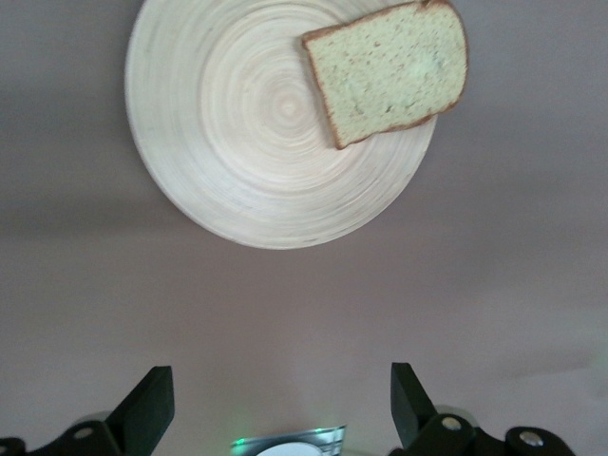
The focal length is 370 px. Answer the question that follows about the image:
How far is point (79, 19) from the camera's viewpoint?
0.32m

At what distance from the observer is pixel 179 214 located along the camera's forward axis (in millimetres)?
415

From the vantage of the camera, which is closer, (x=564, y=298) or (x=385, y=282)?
(x=385, y=282)

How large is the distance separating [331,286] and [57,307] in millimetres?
333

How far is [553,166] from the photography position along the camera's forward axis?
49.8 centimetres

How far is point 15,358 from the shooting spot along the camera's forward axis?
1.442ft

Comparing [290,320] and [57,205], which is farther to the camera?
[290,320]

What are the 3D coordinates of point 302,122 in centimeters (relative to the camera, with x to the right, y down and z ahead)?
(-0.5, -11.8, 39.4)

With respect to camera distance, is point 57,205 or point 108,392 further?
point 108,392

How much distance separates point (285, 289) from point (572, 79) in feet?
1.46

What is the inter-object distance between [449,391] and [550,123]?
0.48 m

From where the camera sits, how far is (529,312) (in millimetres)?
622

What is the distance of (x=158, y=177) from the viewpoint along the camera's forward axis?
362 mm

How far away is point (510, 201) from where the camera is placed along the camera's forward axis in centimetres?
50.8

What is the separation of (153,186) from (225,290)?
0.16 m

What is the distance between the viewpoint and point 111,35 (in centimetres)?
33.1

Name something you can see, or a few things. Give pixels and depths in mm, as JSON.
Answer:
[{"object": "plate", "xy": [237, 124], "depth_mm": 380}, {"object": "bread", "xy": [389, 71], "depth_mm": 352}]

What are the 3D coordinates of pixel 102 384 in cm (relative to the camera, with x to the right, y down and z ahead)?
(-27.2, 20.2, 48.5)
